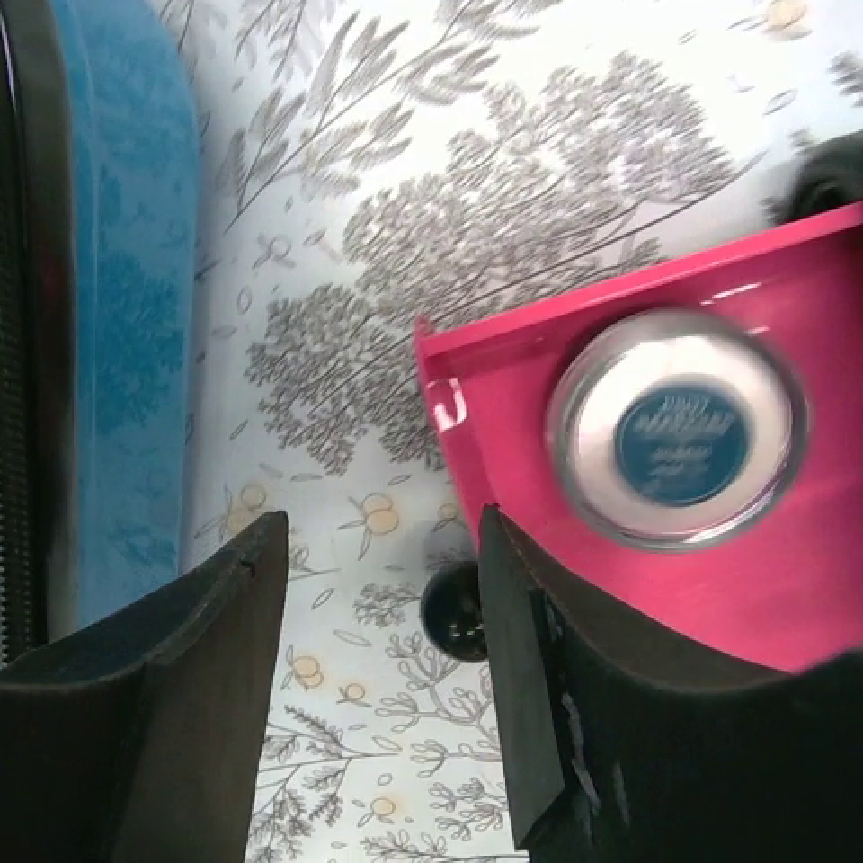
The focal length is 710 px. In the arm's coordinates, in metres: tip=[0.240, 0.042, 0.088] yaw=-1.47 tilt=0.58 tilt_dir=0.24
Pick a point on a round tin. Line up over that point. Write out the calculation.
Round tin: at (676, 428)
Spot straight below the gripper: (408, 425)
Gap right in the image ≈ 0.072 m
Gap up in the image ≈ 0.012 m
Image right, in the arm's axes = (cos(yaw), sin(yaw)) = (cos(-1.47), sin(-1.47)) = (0.101, -0.995)
Image up, in the arm's axes = (-sin(yaw), cos(yaw)) = (0.995, 0.101)
Move = gap right * image right + gap up * image up = 0.072 * (0.101, -0.995) + 0.012 * (0.995, 0.101) = (0.019, -0.070) m
Goal = tip + move = (0.240, 0.042) + (0.019, -0.070) = (0.259, -0.028) m
Distance to move = sqrt(0.019^2 + (-0.070)^2) = 0.073 m
Lined up to begin with (within 0.02 m)? 0.073 >= 0.02, so no
